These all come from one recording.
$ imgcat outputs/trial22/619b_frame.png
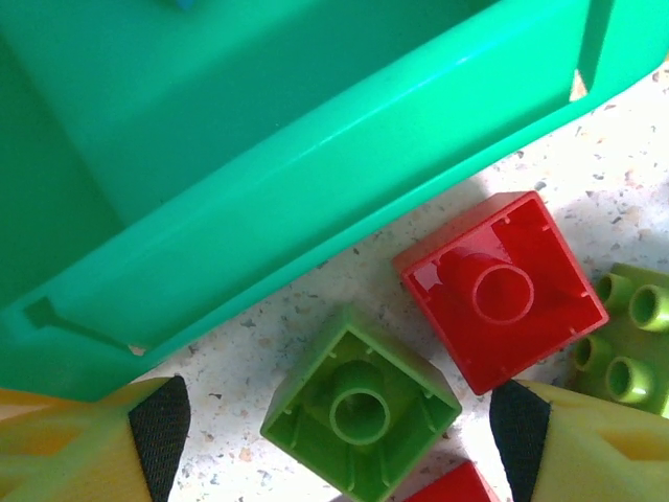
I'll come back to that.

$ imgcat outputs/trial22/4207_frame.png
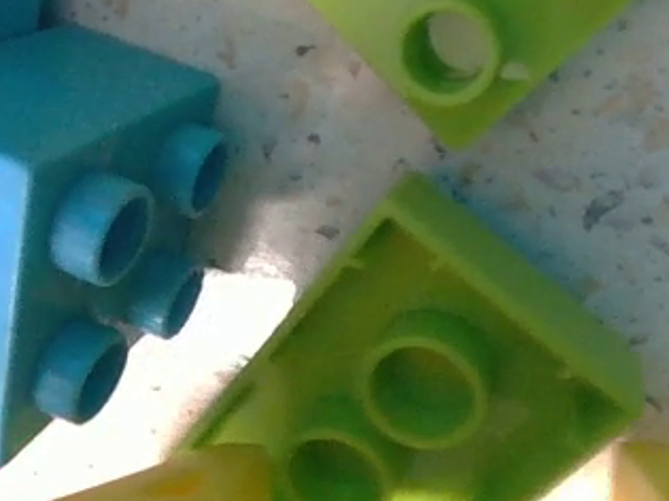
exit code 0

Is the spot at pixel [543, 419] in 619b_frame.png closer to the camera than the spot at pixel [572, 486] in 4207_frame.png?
yes
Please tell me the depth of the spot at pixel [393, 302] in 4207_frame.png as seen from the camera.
8.6 cm
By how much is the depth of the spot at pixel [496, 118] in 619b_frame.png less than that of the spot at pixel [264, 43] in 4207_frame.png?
2.7 cm
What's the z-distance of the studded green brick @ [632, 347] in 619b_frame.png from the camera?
8.7 cm
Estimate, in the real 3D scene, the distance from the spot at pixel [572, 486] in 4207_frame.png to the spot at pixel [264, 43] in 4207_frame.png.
6.3 cm
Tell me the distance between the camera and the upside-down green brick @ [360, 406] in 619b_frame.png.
10.0 cm
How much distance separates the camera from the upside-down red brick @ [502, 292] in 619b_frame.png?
8.9 cm
